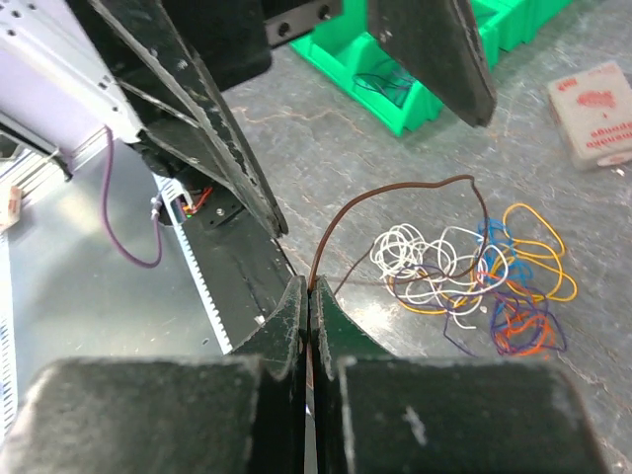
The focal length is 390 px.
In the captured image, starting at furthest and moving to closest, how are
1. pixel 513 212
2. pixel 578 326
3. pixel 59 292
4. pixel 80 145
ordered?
pixel 80 145 > pixel 59 292 > pixel 513 212 > pixel 578 326

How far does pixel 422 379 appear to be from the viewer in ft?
0.108

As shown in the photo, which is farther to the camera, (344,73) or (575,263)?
(344,73)

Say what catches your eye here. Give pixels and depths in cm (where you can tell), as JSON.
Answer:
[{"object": "brown cable", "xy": [395, 186]}, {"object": "small pink box", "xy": [597, 115], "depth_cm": 40.2}]

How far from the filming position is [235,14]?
14.3 cm

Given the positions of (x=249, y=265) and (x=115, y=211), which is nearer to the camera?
(x=249, y=265)

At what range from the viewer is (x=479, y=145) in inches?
18.45

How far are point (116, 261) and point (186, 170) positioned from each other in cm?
20.3

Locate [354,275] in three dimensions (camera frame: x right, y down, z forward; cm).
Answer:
(4.7, 4.5, 46.3)

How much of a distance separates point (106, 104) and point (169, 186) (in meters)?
0.219

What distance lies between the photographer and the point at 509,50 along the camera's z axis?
1.643ft

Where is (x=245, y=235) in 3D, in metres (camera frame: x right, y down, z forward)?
(-0.097, -0.003, 0.543)

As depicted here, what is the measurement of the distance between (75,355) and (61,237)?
0.242m

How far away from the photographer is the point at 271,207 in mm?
114

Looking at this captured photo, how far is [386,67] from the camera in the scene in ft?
1.783

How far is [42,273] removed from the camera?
67.9 cm

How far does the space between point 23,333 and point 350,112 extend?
64.2 cm

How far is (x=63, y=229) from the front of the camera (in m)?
0.707
